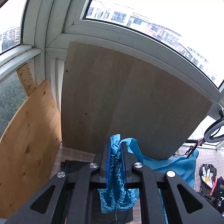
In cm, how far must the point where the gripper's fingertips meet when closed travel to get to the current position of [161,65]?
26.1

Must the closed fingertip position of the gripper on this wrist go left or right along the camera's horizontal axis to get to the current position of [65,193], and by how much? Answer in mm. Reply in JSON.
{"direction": "left", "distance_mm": 39}

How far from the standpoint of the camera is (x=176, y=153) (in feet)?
1.818

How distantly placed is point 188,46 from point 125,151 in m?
0.399

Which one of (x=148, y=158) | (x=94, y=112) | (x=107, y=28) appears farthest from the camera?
(x=148, y=158)

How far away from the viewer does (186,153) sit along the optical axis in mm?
515

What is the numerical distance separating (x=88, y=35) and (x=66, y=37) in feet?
0.209

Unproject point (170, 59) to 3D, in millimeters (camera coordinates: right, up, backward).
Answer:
(175, 160, -259)

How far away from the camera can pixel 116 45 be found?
24.2cm

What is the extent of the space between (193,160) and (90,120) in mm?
622

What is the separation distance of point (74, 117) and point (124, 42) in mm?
300

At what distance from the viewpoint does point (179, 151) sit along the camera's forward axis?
0.569 meters

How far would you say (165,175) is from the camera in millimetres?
62

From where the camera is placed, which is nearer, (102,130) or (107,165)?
(107,165)

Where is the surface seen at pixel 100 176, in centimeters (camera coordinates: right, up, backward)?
(-0.9, -4.9, -7.0)

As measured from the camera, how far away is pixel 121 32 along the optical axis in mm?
227

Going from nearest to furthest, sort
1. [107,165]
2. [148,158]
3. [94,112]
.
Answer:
[107,165] < [94,112] < [148,158]

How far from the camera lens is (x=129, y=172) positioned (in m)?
0.073

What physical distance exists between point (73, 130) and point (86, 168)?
35.6 centimetres

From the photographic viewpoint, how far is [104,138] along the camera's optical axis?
42.5 centimetres

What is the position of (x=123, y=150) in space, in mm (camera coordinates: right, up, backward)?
(12, -39, -103)

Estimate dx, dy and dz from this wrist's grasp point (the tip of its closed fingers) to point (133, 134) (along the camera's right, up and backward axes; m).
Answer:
(0.080, -0.049, -0.281)

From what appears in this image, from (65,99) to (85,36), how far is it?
0.207 m

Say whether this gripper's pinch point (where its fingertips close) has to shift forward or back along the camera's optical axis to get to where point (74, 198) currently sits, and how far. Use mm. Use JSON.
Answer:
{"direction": "back", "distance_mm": 85}

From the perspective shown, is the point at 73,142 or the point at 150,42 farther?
the point at 73,142

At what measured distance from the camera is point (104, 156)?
0.302 ft
